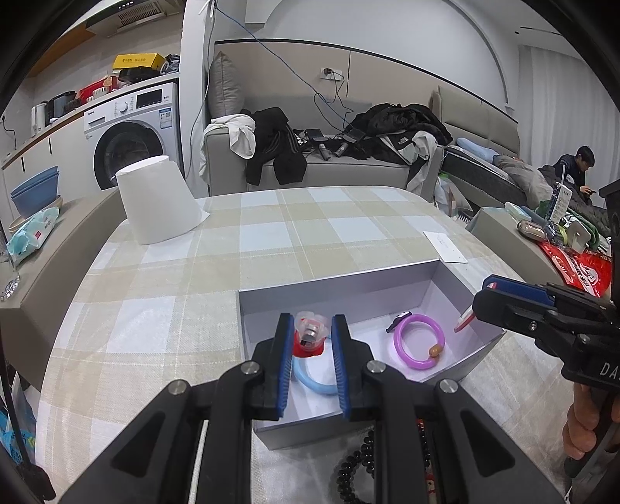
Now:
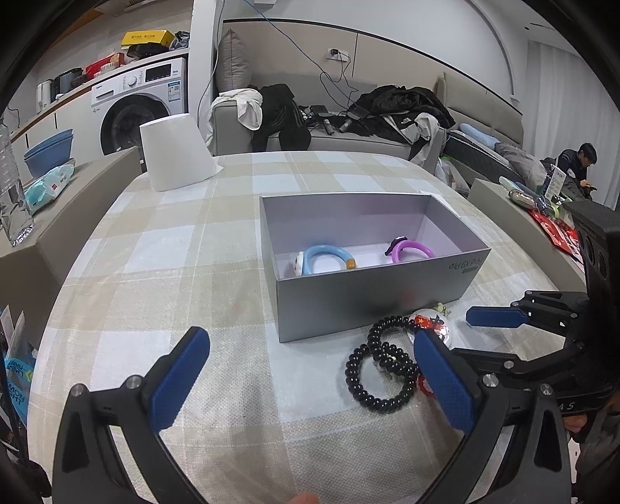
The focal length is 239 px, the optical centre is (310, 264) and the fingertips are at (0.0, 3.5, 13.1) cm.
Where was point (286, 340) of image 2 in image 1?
[276, 448]
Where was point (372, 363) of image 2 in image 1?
[365, 469]
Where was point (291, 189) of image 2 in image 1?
[282, 242]
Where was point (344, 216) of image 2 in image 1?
[340, 296]
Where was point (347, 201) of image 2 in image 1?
[343, 282]
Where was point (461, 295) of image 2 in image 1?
[469, 372]
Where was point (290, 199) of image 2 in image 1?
[274, 289]
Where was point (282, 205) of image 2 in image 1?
[264, 296]
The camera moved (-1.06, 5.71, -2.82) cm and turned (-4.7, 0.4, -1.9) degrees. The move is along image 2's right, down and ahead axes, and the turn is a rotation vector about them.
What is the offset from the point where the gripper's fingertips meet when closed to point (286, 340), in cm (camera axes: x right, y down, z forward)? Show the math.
In image 1: (276, 448)
Lens distortion: too large to triangulate
Estimated depth ≈ 16.0 cm
Right of the camera ≈ -1.6 cm
Down from the camera ≈ 5.3 cm
From the fingertips = (right, down, depth) − fingertips = (-1.6, 5.3, 16.0) − (0.0, 3.5, 13.1) = (-1.6, 1.8, 2.9) cm
Between the fingers? no
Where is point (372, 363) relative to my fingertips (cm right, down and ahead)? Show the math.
In image 1: (365, 469)
Lens distortion: too large to triangulate
Estimated depth ≈ 15.3 cm
Right of the camera ≈ 4.3 cm
Down from the camera ≈ 6.9 cm
From the fingertips = (right, down, depth) − fingertips = (4.3, 6.9, 15.3) − (0.0, 3.5, 13.1) = (4.3, 3.4, 2.2) cm
Between the fingers? no
